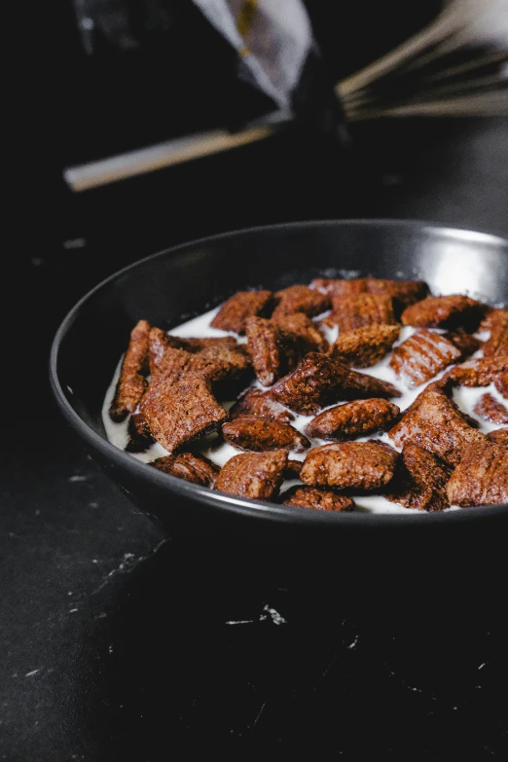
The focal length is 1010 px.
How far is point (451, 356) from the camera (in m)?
0.275
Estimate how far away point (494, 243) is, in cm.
30.1
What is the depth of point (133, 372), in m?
0.272
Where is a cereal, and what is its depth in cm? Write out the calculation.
Location: (325, 384)
Endpoints: (268, 392), (390, 383)
Size in pixels = sqrt((390 - 268)^2 + (392 - 383)^2) = 122 px
Actual size ≈ 3.1 cm
Depth = focal length * actual size / size in pixels = 1010 * 3.1 / 122 = 25.7 cm
